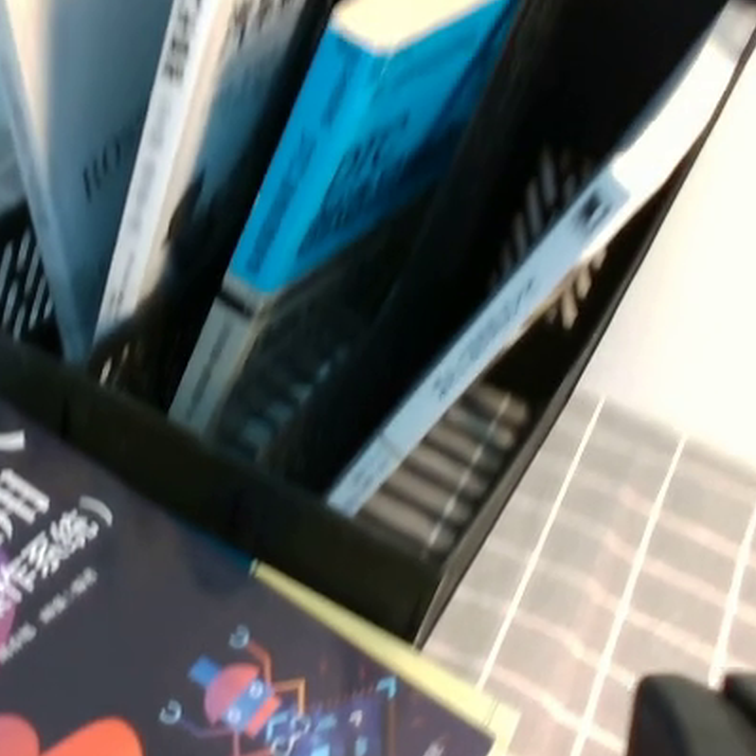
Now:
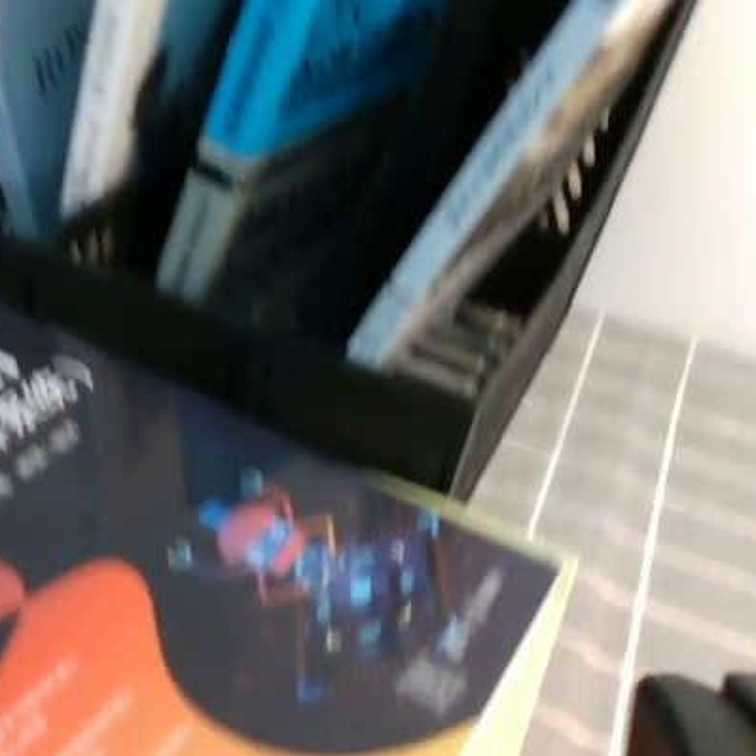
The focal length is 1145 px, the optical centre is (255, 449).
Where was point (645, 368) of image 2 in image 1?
[632, 466]
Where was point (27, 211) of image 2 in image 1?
[70, 304]
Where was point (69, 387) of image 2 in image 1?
[91, 528]
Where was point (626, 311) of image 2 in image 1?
[625, 400]
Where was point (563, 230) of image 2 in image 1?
[568, 326]
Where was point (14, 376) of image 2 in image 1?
[45, 517]
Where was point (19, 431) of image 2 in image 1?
[45, 574]
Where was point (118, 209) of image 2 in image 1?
[149, 325]
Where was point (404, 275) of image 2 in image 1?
[397, 437]
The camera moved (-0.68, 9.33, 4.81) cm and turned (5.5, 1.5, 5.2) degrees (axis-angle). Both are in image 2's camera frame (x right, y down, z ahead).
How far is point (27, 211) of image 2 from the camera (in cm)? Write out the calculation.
In image 1: (70, 304)
Lens distortion: small
With the camera's turn undone = (70, 304) rotated by (-5.5, -1.5, -5.2) degrees = (33, 433)
Disparity in y = 433 - 211 = 222 px
Pixels from centre = 433 - 449 = -16 px
Depth = (focal length * move down - pixels from centre * move ahead) / disparity = (1145 * 9.33 - (-16) * 4.81) / 222 = (10682.85 - (-76.96)) / 222 = 10759.81 / 222 = 48.5 cm
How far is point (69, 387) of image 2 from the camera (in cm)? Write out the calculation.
In image 1: (91, 528)
Lens distortion: small
With the camera's turn undone = (91, 528) rotated by (-5.5, -1.5, -5.2) degrees = (71, 656)
Disparity in y = 656 - 387 = 269 px
Pixels from centre = 656 - 449 = 207 px
Depth = (focal length * move down - pixels from centre * move ahead) / disparity = (1145 * 9.33 - 207 * 4.81) / 269 = (10682.85 - 995.67) / 269 = 9687.18 / 269 = 36.0 cm
